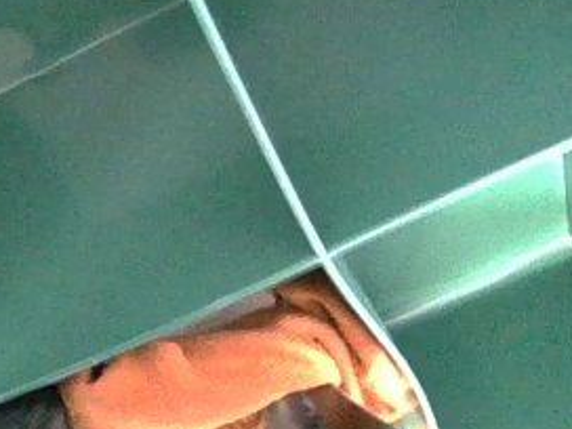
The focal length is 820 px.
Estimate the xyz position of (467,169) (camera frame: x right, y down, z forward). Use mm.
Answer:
(23, -6, 108)

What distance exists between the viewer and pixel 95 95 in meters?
0.141

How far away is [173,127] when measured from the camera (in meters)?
0.131

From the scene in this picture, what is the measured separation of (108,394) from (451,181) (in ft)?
0.178

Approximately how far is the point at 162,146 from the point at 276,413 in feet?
0.152

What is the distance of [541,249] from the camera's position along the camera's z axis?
216 mm

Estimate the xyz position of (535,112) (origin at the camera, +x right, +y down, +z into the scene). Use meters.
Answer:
(0.031, -0.013, 0.111)

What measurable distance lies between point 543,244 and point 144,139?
0.123m

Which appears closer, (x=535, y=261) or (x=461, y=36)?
(x=461, y=36)

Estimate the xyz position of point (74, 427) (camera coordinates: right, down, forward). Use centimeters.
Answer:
(-2.6, 2.6, 9.8)

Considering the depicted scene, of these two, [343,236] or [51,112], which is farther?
[51,112]

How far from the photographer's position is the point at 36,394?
108 millimetres

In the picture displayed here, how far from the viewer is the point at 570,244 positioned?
216 millimetres

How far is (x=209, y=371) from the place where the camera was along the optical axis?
0.119m

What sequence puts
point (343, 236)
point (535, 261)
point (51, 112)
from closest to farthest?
point (343, 236) → point (51, 112) → point (535, 261)

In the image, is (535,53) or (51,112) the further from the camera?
(51,112)

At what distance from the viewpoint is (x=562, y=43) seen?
0.116 metres

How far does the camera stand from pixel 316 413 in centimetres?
10.3

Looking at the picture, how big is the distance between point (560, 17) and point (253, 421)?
71 mm

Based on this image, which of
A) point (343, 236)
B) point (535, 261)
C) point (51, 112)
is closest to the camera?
point (343, 236)

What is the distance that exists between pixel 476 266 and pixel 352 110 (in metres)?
0.106

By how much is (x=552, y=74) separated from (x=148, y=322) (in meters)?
0.063

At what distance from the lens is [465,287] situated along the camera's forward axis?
217 mm
